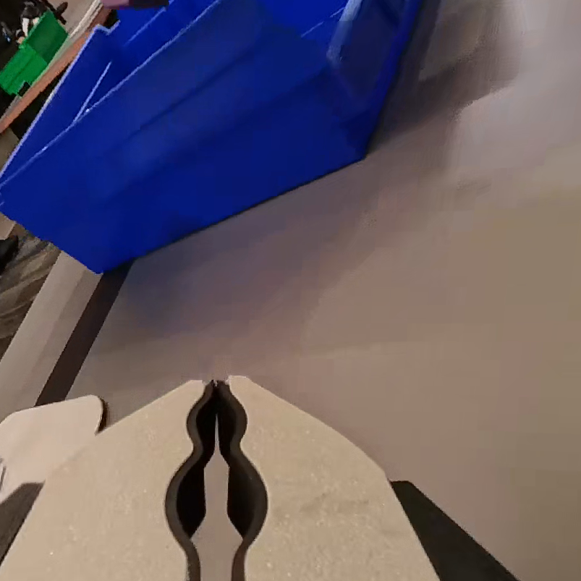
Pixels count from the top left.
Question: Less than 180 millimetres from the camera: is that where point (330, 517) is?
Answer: yes

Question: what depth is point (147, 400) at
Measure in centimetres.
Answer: around 31.5 centimetres

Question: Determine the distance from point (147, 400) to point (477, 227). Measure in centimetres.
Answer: around 18.5 centimetres

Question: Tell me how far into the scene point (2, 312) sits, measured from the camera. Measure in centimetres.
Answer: around 360.6 centimetres

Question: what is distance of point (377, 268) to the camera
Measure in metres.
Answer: around 0.266 metres

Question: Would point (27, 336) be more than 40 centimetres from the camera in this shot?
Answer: yes

